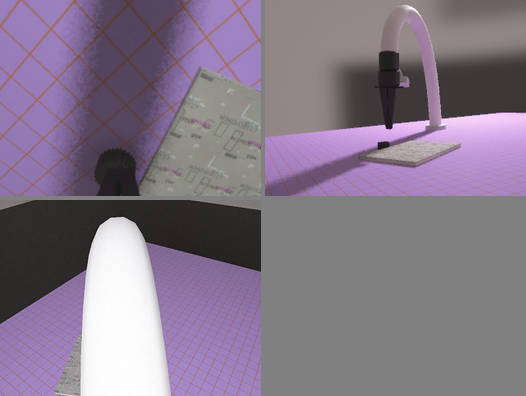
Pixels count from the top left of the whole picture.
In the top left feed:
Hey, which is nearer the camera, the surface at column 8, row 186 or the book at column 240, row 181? book at column 240, row 181
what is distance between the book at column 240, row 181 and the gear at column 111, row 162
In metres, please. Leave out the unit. 0.116
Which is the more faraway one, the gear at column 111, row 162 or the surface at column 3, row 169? surface at column 3, row 169
